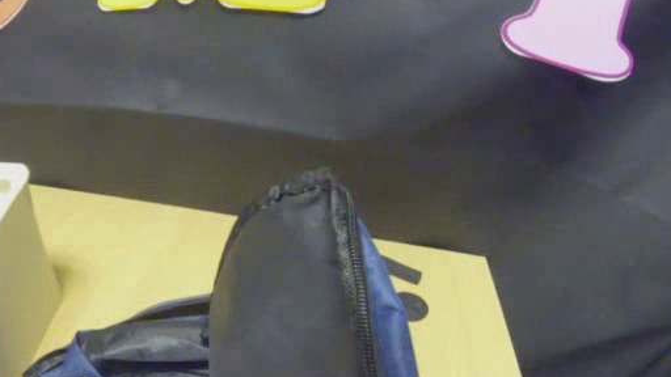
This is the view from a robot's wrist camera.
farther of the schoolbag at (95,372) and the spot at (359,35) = spot at (359,35)
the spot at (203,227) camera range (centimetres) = 67.5
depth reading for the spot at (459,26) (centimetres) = 48.3
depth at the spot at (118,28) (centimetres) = 55.6
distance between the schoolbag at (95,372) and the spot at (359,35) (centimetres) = 51.0
